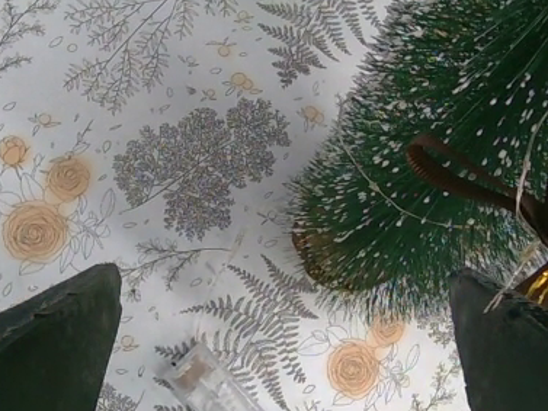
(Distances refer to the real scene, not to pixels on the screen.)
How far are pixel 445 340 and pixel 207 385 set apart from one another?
0.612ft

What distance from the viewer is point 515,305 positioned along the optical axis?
111 mm

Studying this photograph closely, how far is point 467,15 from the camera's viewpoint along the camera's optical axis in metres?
0.137

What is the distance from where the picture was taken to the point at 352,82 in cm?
44.9

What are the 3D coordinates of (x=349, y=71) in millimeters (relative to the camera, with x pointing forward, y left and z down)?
(451, -60, -107)

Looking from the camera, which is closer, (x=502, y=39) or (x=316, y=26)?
(x=502, y=39)

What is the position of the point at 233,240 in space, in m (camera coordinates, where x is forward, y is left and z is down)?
(0.403, 0.029, 0.025)

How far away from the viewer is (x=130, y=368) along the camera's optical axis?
1.217ft

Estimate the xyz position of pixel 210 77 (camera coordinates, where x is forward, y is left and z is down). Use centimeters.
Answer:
(42.0, 4.7, -9.4)

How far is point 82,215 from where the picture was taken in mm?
381

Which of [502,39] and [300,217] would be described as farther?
[300,217]

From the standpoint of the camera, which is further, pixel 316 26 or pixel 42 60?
pixel 316 26

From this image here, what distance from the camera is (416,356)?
16.60 inches

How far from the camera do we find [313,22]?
0.450m

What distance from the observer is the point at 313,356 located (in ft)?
1.319

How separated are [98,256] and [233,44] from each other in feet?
0.608

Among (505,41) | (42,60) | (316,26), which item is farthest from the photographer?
(316,26)

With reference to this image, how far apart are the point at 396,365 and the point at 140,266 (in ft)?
0.652

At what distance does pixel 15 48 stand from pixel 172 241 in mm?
170

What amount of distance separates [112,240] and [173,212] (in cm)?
4.5

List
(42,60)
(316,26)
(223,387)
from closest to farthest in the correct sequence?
(223,387)
(42,60)
(316,26)

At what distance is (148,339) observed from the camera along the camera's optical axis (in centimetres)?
37.7

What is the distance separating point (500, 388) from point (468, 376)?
2.0 centimetres
